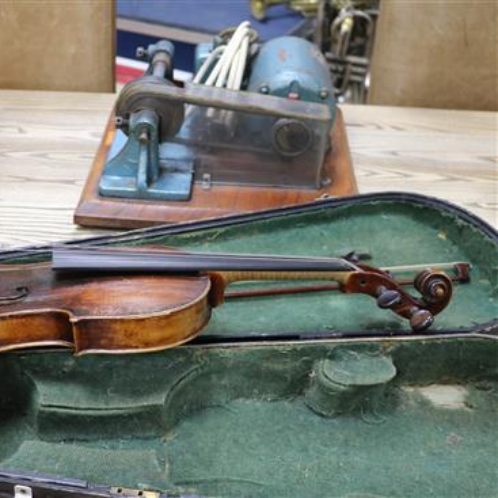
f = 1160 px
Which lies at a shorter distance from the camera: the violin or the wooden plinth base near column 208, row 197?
the violin
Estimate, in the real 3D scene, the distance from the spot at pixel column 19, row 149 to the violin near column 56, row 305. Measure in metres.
about 0.51 metres
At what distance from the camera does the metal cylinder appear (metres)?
about 1.30 metres
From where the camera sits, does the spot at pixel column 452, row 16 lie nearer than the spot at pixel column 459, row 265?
no
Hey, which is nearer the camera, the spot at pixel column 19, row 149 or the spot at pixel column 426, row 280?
the spot at pixel column 426, row 280
